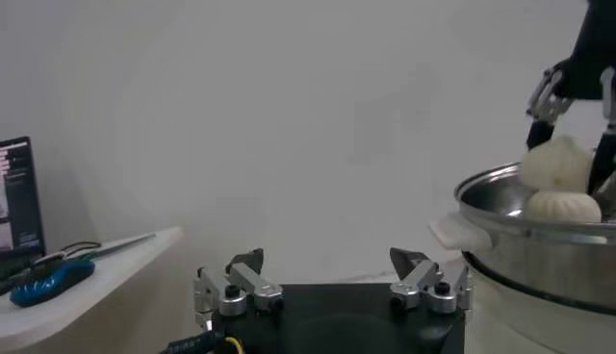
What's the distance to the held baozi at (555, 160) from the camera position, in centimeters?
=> The estimated depth of the held baozi at (555, 160) from the camera is 33.7 cm.
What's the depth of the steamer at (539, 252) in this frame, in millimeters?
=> Along the camera's viewing axis, the steamer at (539, 252) is 271 mm out.
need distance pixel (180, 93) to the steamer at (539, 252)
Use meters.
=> The distance from pixel (180, 93) to the steamer at (539, 252) is 0.681 m.
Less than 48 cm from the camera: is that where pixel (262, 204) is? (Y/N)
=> N
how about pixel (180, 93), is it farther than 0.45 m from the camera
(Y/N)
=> Y
